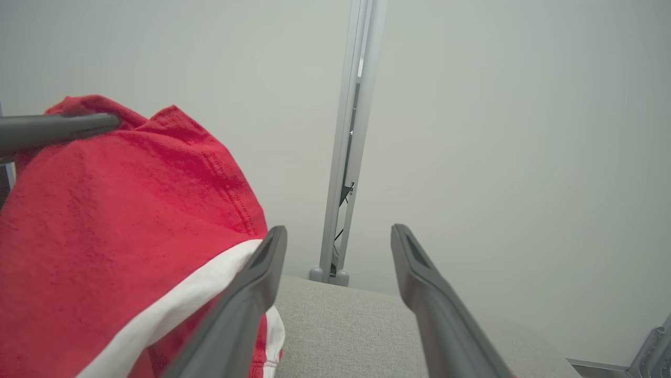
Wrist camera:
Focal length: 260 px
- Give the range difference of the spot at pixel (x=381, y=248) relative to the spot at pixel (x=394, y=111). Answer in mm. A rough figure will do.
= 95
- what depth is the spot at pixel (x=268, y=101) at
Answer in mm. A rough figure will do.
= 630
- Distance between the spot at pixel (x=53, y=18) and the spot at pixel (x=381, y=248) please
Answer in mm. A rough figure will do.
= 1037
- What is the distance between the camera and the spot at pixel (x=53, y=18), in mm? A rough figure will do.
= 606
